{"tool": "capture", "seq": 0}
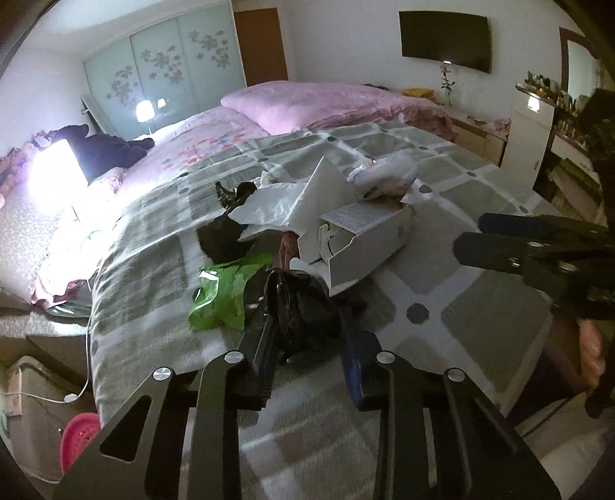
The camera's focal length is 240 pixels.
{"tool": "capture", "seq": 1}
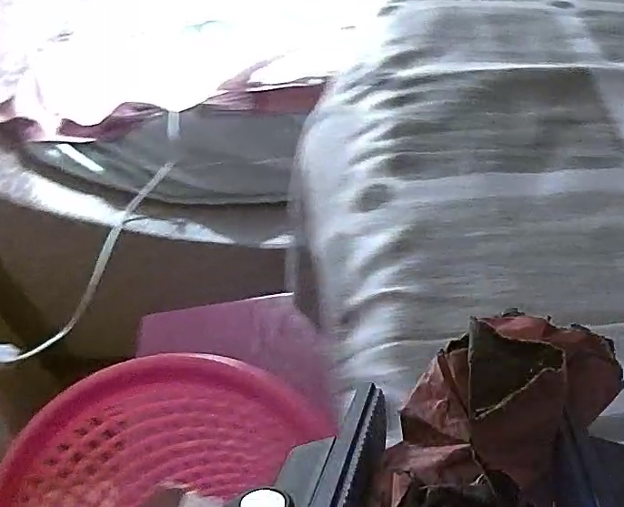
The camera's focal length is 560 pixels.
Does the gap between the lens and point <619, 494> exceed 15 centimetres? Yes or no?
no
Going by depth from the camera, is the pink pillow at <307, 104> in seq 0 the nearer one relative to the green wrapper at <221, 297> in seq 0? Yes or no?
no
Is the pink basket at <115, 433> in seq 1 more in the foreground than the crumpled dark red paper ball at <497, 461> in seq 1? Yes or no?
no
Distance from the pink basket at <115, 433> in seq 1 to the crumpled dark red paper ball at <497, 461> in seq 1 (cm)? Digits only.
25
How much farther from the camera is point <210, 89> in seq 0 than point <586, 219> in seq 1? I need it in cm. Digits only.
234
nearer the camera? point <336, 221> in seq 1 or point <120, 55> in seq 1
point <336, 221> in seq 1
